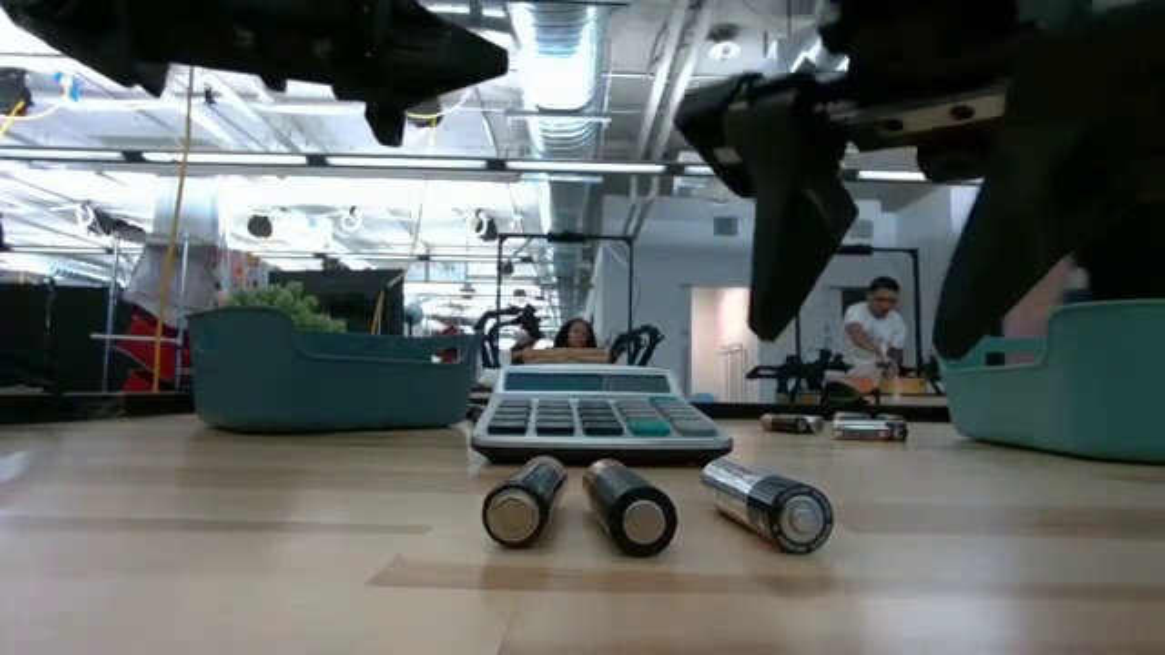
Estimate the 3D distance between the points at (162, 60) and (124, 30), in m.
0.027
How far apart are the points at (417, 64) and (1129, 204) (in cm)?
32.4
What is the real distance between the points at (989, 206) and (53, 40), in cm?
46.5
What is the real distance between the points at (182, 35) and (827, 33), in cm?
33.8
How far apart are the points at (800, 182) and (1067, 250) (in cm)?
7.6
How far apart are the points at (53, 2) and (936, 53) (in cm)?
43.4
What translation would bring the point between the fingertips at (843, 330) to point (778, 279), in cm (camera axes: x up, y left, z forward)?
1.6, 1.1, 2.2
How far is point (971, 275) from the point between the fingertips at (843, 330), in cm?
3.5
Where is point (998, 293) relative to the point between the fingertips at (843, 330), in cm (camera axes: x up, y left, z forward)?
0.9, -2.7, -2.3
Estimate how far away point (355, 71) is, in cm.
37.4
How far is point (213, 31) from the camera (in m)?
0.329
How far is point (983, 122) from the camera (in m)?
0.185
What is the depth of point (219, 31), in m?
0.329
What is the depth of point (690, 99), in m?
0.232
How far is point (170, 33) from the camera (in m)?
0.330
